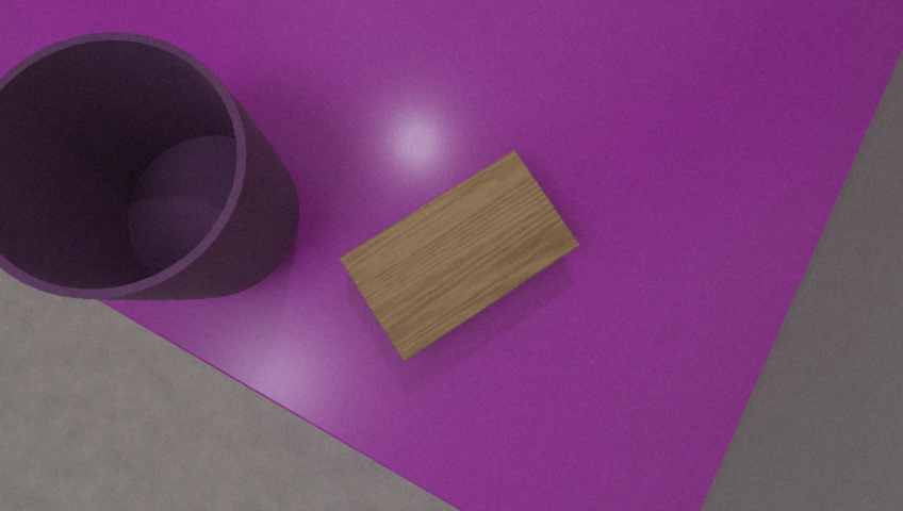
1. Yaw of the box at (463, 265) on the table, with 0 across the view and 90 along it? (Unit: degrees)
33 degrees
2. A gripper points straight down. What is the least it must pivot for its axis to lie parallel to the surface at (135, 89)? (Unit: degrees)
2 degrees
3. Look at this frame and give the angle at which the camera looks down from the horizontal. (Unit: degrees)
82 degrees
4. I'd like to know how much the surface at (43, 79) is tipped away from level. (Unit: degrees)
89 degrees
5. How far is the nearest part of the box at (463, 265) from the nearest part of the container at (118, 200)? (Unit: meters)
0.043 m
